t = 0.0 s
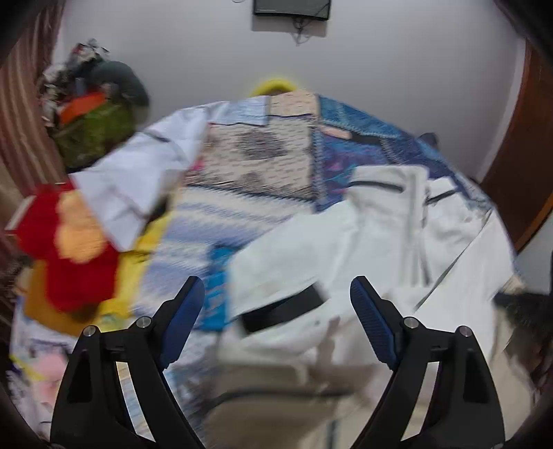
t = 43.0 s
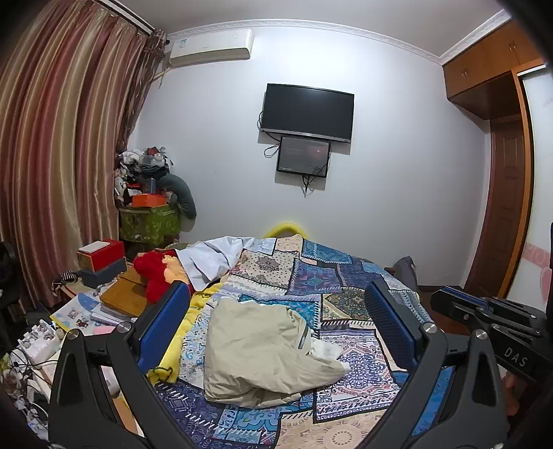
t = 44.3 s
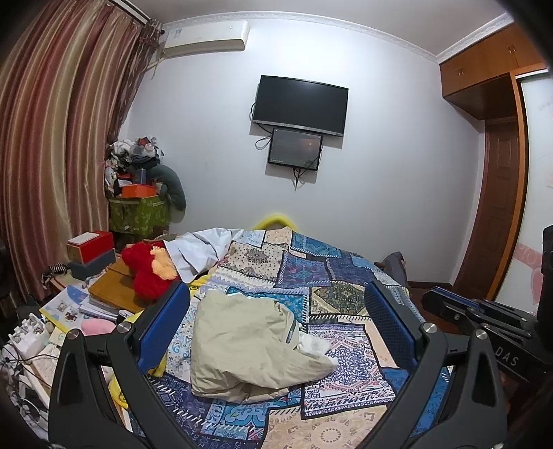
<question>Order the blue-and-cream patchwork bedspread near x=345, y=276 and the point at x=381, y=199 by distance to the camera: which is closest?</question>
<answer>Closer: the blue-and-cream patchwork bedspread near x=345, y=276</answer>
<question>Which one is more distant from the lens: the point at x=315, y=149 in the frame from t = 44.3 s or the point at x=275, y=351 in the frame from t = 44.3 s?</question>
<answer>The point at x=315, y=149 in the frame from t = 44.3 s, I'd say.</answer>
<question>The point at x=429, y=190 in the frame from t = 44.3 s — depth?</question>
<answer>Roughly 165.6 cm.</answer>
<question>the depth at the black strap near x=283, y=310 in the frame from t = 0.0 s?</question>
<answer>Maybe 19.8 cm.</answer>
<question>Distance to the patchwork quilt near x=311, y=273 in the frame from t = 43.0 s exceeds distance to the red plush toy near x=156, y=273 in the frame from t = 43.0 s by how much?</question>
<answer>28.6 cm, approximately.</answer>
